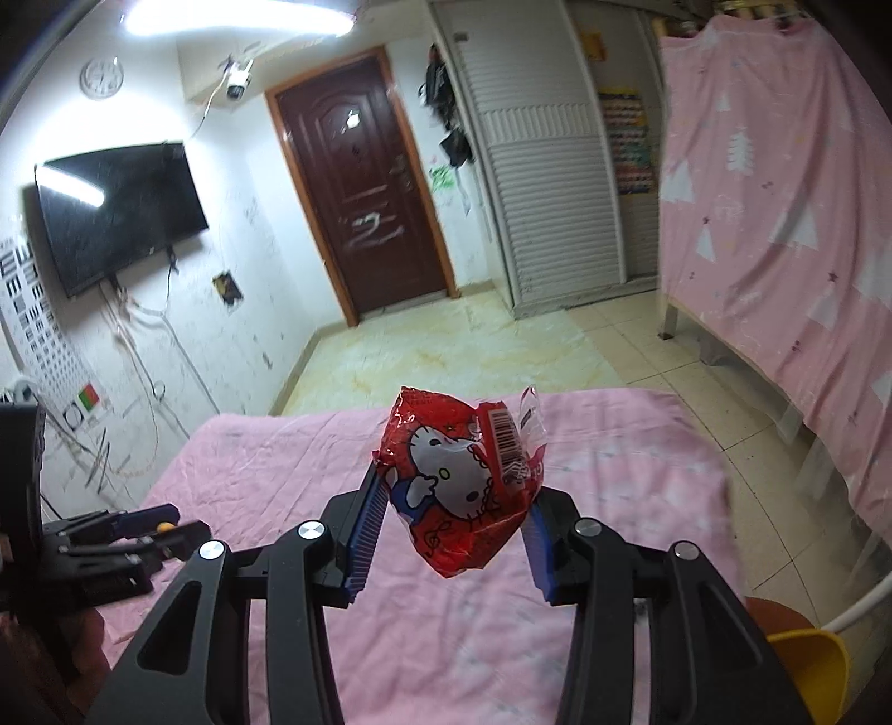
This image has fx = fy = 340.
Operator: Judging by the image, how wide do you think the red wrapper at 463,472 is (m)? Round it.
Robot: About 0.05 m
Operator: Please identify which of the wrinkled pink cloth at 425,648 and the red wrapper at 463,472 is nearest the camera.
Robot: The red wrapper
